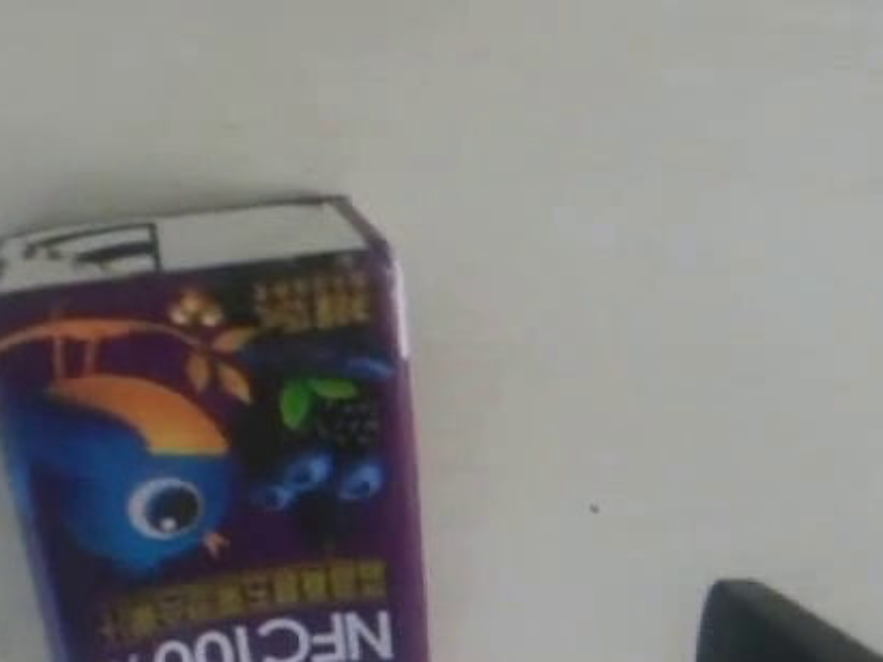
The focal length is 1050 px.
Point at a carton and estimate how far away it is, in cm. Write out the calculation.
Position in the image: (200, 557)
Opposite edges: (36, 559), (418, 489)
Apparent span = sqrt((418 - 36)^2 + (559 - 489)^2) = 388 px
Actual span: about 4.6 cm
Distance = focal length * actual span / apparent span = 1050 * 4.6 / 388 = 12.4 cm
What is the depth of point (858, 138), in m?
0.157
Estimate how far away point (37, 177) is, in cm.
14.3
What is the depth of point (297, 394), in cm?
11.9
